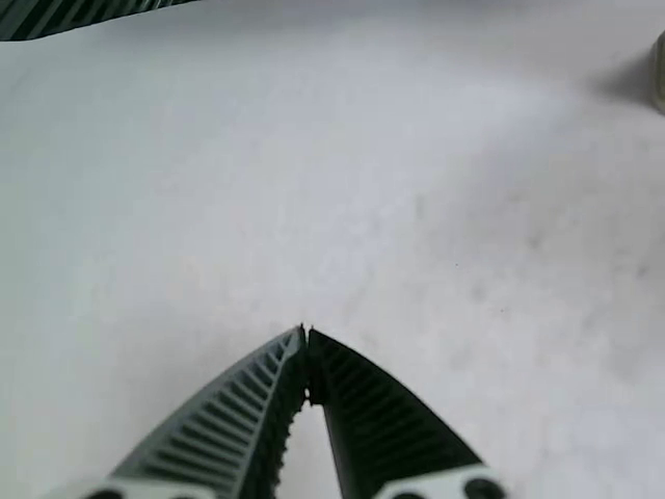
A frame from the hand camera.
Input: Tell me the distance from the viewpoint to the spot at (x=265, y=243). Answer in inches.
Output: Roughly 9.9 inches from the viewpoint.
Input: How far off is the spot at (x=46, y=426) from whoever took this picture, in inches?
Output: 8.9 inches or so.
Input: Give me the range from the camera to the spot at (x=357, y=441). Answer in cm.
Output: Roughly 9.1 centimeters from the viewpoint.
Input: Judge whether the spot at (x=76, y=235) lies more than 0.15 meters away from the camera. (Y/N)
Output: Y.
